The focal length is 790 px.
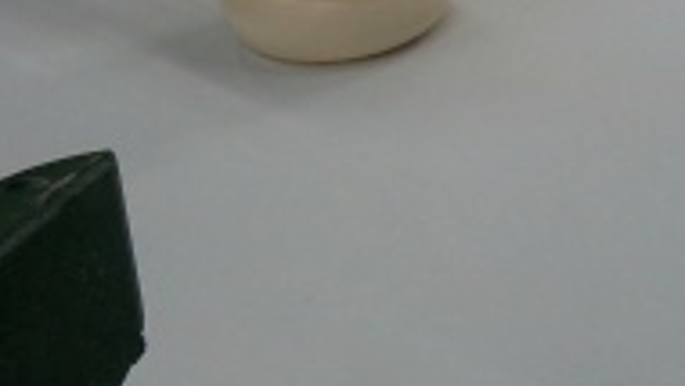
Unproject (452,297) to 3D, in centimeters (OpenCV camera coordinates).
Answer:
(3.0, 2.8, 21.0)

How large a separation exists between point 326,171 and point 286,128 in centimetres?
3.6

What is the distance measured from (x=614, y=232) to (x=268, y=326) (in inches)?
3.97

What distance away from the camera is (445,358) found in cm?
19.3

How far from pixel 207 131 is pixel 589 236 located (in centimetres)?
15.1

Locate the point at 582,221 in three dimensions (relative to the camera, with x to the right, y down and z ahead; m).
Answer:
(0.071, 0.009, 0.226)

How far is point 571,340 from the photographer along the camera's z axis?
0.623 feet

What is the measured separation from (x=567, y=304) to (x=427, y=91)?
0.127 m

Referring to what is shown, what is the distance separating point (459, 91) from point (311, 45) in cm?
6.6

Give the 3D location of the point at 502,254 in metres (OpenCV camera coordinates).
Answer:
(0.046, 0.018, 0.220)

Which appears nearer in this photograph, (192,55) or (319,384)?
(319,384)

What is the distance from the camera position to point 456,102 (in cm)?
29.4

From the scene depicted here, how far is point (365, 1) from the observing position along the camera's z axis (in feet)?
1.039

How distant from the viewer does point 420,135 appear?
28.0 cm

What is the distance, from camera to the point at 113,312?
0.295 feet

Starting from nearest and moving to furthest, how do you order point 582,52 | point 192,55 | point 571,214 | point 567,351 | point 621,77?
point 567,351, point 571,214, point 621,77, point 582,52, point 192,55

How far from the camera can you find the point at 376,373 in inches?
7.61

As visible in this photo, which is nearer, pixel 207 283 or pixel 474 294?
pixel 474 294

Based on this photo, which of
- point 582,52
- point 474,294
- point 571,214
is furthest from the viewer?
point 582,52

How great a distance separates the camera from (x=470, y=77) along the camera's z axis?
0.310 meters

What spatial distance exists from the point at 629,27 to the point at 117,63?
22.6 cm

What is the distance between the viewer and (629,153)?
250 mm

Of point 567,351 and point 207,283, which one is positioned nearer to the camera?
point 567,351
